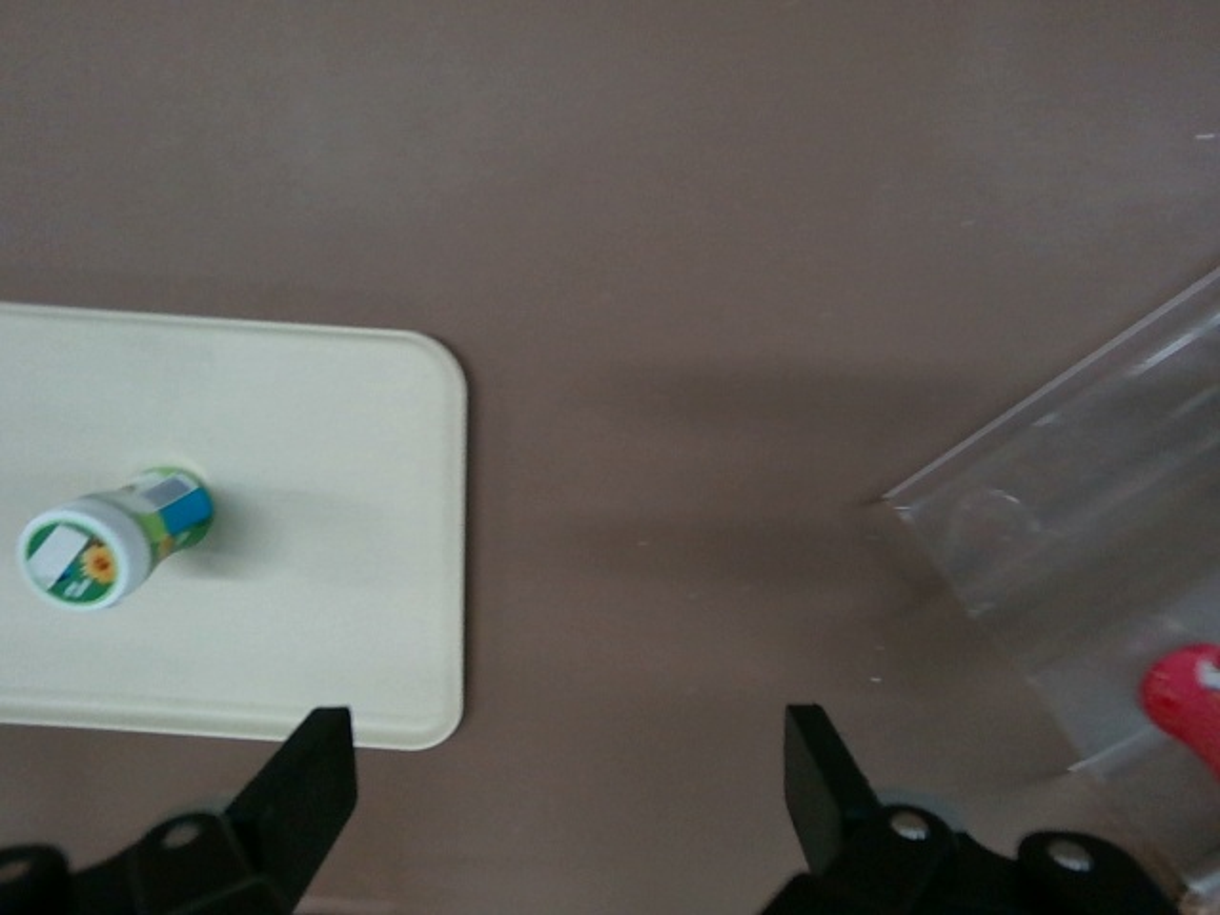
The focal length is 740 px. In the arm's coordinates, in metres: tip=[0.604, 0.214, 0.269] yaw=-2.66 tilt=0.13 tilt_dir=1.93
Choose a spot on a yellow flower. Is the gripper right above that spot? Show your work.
Yellow flower: pixel (96, 561)
Spot straight below the gripper: (611, 428)
Offset right in the picture ≈ -0.251 m
Offset up in the picture ≈ -0.045 m
Picture right, in the arm's axes = (cos(yaw), sin(yaw)) = (cos(-2.66), sin(-2.66)) = (-0.886, -0.463)
Picture up, in the arm's axes = (-sin(yaw), cos(yaw)) = (0.463, -0.886)
Move = offset right × picture right + offset up × picture up = -0.251 × (-0.886, -0.463) + (-0.045) × (0.463, -0.886) = (0.202, 0.156) m
Goal = tip + move = (0.604, 0.214) + (0.202, 0.156) = (0.806, 0.370) m
Distance to move = √(0.202² + 0.156²) = 0.255 m
Lined up (within 0.02 m)? 0.255 ≥ 0.02, so no
